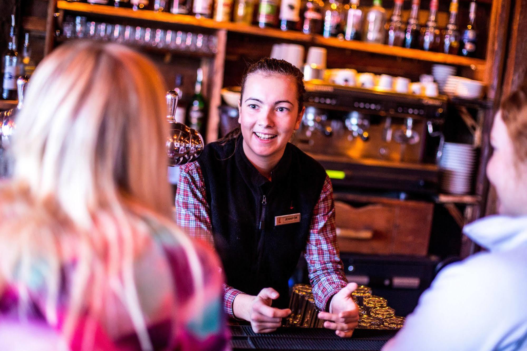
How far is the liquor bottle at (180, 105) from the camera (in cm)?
329.9
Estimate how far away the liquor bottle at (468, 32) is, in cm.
366.4
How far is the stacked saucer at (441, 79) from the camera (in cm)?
374.4
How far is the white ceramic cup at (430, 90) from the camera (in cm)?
350.8
